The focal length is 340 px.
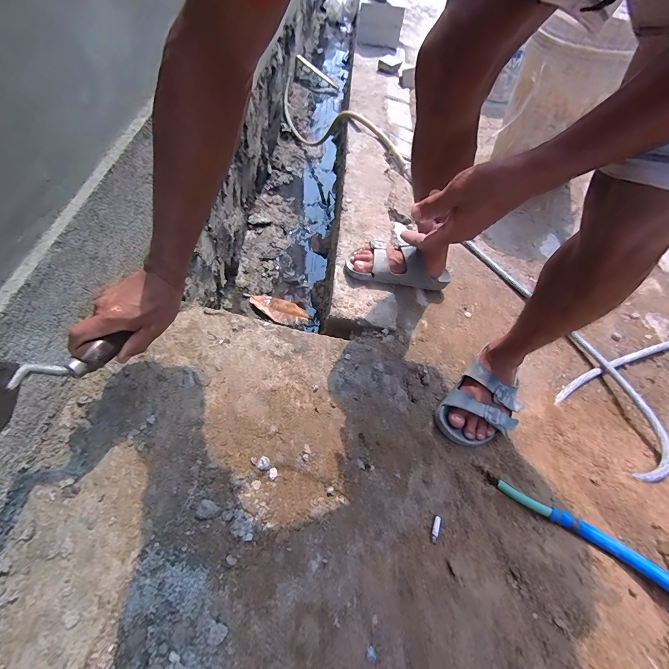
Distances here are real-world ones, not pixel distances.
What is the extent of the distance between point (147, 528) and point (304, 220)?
3.963 feet

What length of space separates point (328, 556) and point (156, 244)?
426 mm

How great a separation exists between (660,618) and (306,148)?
70.46 inches

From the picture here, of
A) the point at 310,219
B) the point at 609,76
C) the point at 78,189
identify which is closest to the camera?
the point at 78,189

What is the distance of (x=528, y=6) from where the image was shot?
1.155 feet

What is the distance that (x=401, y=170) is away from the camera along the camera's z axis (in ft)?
3.31

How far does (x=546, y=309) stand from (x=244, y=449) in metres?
0.46

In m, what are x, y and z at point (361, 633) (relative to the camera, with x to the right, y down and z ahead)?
(0.029, 0.326, 0.367)

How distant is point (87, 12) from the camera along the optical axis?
42.2cm

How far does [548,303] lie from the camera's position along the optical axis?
17.67 inches

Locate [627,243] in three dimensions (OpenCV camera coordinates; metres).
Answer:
(0.290, -0.090, 0.332)

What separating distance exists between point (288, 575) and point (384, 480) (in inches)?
7.00

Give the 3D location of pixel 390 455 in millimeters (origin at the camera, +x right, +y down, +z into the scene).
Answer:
(88, 189, 526)

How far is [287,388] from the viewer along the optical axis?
534 millimetres

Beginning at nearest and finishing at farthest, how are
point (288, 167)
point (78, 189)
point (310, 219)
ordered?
1. point (78, 189)
2. point (310, 219)
3. point (288, 167)

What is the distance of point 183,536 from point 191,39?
508 millimetres

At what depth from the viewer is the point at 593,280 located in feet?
1.27

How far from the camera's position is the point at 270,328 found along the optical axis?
0.58 metres

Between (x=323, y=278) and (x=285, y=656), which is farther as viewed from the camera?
(x=323, y=278)

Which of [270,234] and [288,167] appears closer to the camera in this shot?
[270,234]

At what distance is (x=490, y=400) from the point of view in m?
0.60

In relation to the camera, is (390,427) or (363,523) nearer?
(363,523)

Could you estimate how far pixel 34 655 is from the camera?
323mm
